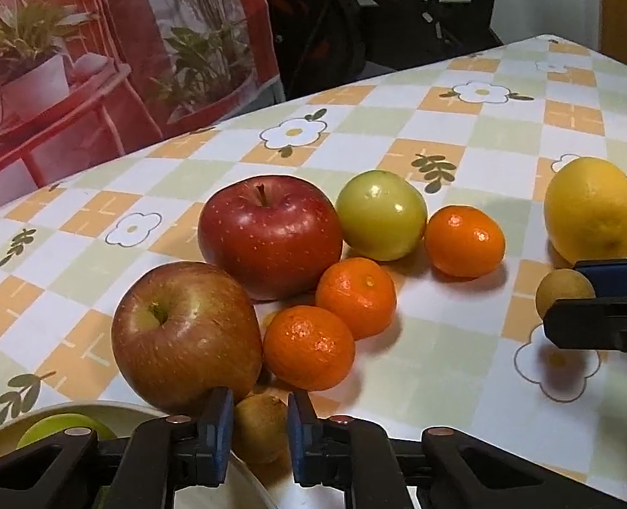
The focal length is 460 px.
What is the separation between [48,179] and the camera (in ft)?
2.601

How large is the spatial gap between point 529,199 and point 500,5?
1349mm

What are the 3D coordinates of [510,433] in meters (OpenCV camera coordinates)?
(0.086, 0.074, 0.173)

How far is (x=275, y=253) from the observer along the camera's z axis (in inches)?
8.38

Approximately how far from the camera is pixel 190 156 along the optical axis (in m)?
0.406

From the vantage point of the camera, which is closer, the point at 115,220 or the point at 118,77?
the point at 115,220

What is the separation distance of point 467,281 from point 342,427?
0.149m

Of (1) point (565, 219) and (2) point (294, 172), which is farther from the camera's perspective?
(2) point (294, 172)

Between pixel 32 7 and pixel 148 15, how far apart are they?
0.979ft

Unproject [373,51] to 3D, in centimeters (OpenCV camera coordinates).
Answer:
(20.0, -63.2, 133.2)

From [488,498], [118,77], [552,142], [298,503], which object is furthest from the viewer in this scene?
[118,77]

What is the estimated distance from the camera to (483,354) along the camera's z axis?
205 millimetres

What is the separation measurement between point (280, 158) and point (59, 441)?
310 mm

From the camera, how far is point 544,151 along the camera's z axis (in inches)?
12.73

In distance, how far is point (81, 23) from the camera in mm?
760

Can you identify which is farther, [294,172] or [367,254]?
[294,172]

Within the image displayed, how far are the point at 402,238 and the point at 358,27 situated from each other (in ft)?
4.072

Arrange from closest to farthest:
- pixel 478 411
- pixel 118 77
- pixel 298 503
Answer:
pixel 298 503 < pixel 478 411 < pixel 118 77

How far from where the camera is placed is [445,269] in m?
0.233

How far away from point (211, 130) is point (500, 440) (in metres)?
0.384

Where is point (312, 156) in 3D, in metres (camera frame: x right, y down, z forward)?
(0.000, -0.079, 0.366)

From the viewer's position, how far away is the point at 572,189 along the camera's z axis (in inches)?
8.10

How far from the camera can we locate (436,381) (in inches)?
7.84
